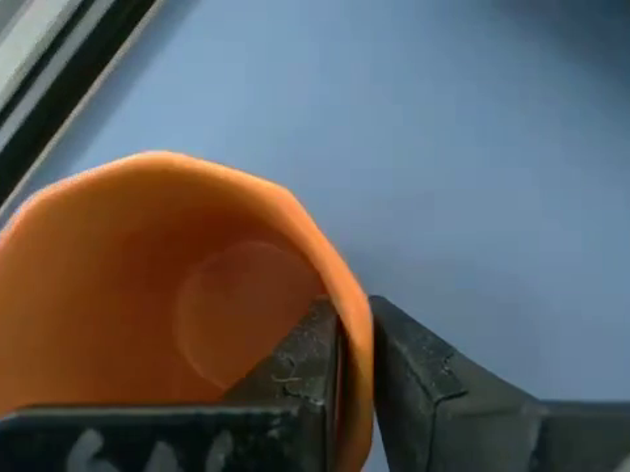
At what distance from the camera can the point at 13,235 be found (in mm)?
103

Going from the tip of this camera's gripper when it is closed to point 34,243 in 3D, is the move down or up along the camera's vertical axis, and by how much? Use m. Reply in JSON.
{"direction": "up", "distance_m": 0.018}

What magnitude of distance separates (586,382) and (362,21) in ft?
0.55

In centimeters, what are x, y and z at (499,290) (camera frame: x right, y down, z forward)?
(7.2, 2.1, 16.5)

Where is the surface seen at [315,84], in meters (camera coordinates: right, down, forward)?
(0.000, -0.065, 0.183)

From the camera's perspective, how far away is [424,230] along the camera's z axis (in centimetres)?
17.2

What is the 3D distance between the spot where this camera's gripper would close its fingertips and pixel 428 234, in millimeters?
75

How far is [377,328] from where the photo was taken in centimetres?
8.6

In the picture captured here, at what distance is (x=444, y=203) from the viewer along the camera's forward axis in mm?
171

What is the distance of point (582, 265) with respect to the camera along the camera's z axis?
160 millimetres

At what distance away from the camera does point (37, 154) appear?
0.20 m

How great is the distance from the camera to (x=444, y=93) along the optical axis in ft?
0.57

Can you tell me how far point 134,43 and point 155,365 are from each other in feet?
0.49

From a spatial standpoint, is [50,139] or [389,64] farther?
[50,139]

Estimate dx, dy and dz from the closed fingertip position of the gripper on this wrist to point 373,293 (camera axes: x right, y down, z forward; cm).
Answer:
(1.4, 0.3, 6.5)

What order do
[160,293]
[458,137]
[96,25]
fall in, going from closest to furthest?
[160,293] → [458,137] → [96,25]

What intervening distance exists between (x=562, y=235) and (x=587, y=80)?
0.06m

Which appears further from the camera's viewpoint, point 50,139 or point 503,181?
point 50,139

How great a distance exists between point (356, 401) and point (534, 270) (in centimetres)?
11.4

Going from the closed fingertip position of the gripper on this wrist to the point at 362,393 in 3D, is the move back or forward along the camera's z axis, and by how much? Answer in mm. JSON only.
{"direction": "back", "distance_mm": 29}

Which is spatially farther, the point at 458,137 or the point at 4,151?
the point at 4,151

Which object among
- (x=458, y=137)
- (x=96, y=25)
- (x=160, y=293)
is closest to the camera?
(x=160, y=293)

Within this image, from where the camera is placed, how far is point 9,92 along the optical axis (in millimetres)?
196

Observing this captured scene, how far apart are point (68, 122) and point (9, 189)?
0.05m

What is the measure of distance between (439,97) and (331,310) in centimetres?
11.7

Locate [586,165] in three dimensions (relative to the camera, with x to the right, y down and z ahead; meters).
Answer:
(0.103, -0.027, 0.162)

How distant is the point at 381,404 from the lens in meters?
0.08
